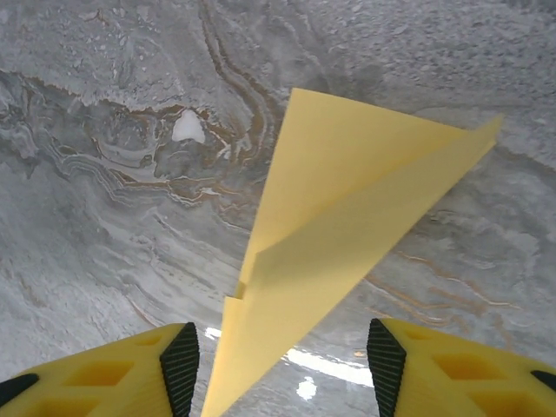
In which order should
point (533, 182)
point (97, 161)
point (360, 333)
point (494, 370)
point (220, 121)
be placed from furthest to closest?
1. point (97, 161)
2. point (220, 121)
3. point (360, 333)
4. point (533, 182)
5. point (494, 370)

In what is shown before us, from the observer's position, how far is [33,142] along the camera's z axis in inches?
9.08

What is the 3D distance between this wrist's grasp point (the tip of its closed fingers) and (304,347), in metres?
0.080

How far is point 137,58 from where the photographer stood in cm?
19.7

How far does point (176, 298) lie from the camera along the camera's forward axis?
0.192 metres

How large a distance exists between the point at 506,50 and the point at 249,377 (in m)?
0.183

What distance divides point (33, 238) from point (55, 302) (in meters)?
0.047

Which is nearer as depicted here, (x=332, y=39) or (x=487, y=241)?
(x=487, y=241)

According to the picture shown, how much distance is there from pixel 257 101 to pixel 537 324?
15.5 centimetres

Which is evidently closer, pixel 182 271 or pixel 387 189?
pixel 387 189

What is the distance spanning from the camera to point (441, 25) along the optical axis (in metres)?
0.140

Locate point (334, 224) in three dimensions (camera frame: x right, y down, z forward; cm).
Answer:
(2.3, 0.7, 14.5)

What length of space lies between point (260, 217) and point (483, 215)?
0.099 metres

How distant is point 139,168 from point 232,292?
0.091 metres

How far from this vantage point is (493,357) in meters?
0.067

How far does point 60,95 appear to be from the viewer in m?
0.220

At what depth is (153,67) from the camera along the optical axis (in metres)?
0.193

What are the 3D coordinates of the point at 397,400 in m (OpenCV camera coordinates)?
(0.026, 0.042, 0.074)

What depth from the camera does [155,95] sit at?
0.634ft

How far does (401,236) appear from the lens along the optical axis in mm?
143

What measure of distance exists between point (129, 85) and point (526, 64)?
7.79 inches

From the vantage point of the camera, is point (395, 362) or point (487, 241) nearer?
point (395, 362)

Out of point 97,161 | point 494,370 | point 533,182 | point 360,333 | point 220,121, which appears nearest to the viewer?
point 494,370

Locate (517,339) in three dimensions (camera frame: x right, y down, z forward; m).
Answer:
(0.095, 0.052, 0.134)

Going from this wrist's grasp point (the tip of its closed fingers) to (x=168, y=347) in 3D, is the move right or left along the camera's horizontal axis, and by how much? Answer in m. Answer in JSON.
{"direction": "left", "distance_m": 0.025}

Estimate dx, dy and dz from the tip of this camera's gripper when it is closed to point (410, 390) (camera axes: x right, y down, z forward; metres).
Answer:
(0.025, 0.001, -0.027)

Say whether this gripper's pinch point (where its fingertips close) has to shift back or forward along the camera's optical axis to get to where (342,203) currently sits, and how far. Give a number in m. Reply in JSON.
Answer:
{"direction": "forward", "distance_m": 0.053}
